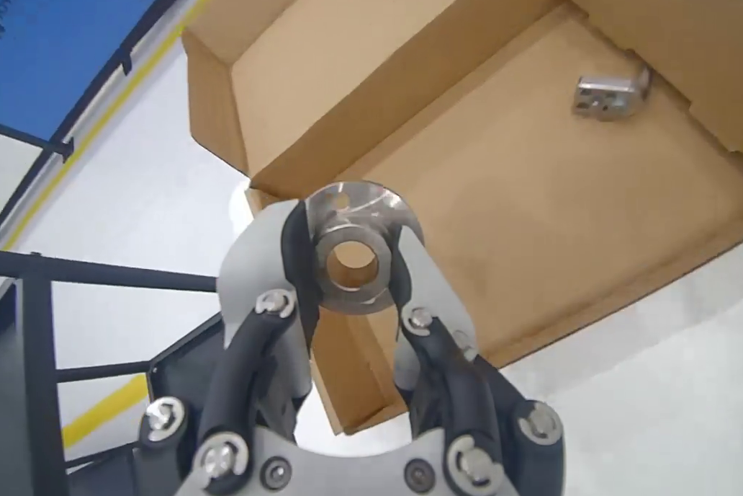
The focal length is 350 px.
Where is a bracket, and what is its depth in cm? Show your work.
Pixel: (611, 94)
Opposite edges: (610, 76), (616, 119)
Span in pixels = sqrt((616 - 610)**2 + (119 - 76)**2) = 43 px
Physical span ~ 2.9 cm
Depth = focal length * physical span / span in pixels = 350 * 2.9 / 43 = 23.6 cm
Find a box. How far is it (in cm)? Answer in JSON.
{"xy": [510, 198], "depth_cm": 24.5}
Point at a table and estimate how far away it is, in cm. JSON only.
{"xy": [669, 416], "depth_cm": 18.1}
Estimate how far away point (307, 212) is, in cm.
13.4
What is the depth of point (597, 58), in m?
0.234
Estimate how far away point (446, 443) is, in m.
0.064
